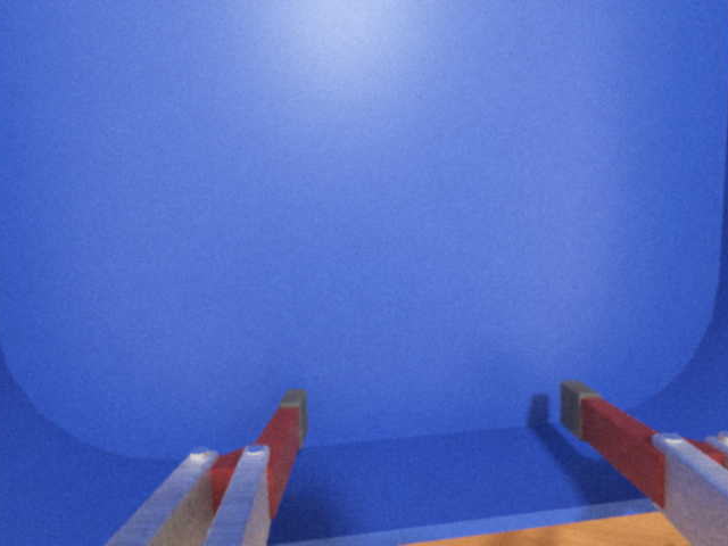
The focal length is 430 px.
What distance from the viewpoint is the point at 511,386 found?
7.27 inches

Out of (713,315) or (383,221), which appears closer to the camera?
(383,221)

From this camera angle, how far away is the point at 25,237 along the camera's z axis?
0.154m

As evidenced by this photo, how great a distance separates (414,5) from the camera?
163 millimetres

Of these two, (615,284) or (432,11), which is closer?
(432,11)

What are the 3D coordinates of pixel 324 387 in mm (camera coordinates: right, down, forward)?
(-16, 46, 174)

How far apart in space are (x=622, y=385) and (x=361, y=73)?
6.82 inches

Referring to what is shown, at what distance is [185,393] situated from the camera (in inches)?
6.58

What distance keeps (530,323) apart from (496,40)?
0.377 ft

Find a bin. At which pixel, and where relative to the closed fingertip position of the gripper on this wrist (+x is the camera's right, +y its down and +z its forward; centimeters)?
(347,251), offset (-3.3, -6.0, 0.2)

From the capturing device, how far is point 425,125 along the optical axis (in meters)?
0.169

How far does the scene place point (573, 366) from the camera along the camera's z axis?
0.616ft

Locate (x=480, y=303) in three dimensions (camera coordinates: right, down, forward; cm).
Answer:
(4.9, 1.3, 17.9)

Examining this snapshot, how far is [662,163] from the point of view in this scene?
183 millimetres

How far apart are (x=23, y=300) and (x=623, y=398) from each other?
0.247 meters

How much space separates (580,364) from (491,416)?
0.045 m

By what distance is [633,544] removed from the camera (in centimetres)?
20.5
